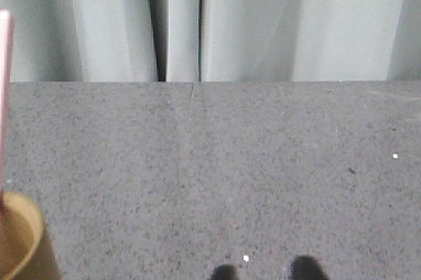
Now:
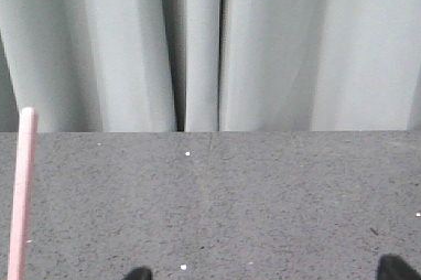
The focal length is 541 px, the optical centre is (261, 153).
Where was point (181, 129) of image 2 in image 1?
[162, 79]
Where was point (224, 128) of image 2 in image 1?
[205, 78]
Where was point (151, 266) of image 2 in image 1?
[132, 202]
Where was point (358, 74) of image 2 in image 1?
[339, 24]
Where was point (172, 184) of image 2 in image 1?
[153, 129]
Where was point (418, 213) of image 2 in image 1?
[394, 154]
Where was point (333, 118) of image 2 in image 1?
[314, 68]
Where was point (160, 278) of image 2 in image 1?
[141, 213]
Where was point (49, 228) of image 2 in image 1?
[29, 169]
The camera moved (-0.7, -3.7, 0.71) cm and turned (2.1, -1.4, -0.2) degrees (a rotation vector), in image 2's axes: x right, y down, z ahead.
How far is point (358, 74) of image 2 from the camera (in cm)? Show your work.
Same point in image 1: (339, 24)
Lens distortion: small
Corrected for the turn = (339, 24) rotated by (-2.1, 1.4, 0.2) degrees = (352, 45)
Shift in y = 45 - 74 = -29 px
Pixels from centre = 45 - 153 = -108 px
Depth = (focal length * move down - pixels from centre * move ahead) / shift = (541 * (-3.7) - (-108) * 0.71) / (-29) = (-2001.7 - (-76.68)) / (-29) = -1925.02 / (-29) = 66.4 cm
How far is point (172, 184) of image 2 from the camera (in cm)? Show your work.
Same point in image 1: (153, 129)
Lens distortion: small
Corrected for the turn = (153, 129) rotated by (-2.1, 1.4, 0.2) degrees = (167, 149)
Shift in y = 149 - 184 = -35 px
Pixels from centre = 149 - 153 = -4 px
Depth = (focal length * move down - pixels from centre * move ahead) / shift = (541 * (-3.7) - (-4) * 0.71) / (-35) = (-2001.7 - (-2.84)) / (-35) = -1998.86 / (-35) = 57.1 cm
